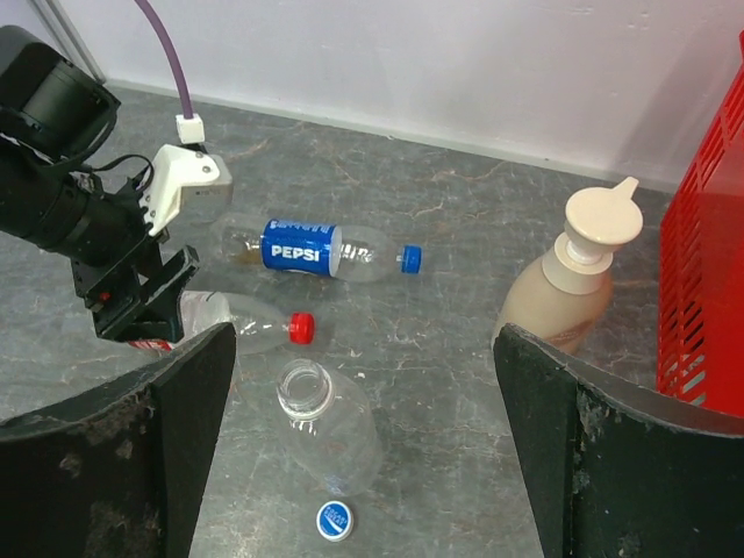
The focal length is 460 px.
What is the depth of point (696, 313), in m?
0.377
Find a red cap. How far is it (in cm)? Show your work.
Position in the image: (300, 322)
Opposite edges: (302, 313), (302, 343)
Apparent span = 343 - 313 = 30 px
Physical span ≈ 3.0 cm
Distance = focal length × physical span / apparent span = 460 × 3.0 / 30 = 46.0 cm
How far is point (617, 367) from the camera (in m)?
0.449
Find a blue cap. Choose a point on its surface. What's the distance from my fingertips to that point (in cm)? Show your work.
Where the fingertips would meet: pixel (363, 334), depth ≈ 14.9 cm
Blue cap: pixel (334, 520), depth ≈ 37.9 cm
Forward = object depth - fingertip depth = 37.9 - 14.9 = 23.0 cm
Right of the fingertips ≈ -2.8 cm
Down from the fingertips ≈ 18.3 cm
Total distance = √(forward² + right² + down²) = √(23.0² + (-2.8)² + 18.3²) = 29.5 cm
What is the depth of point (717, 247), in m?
0.361
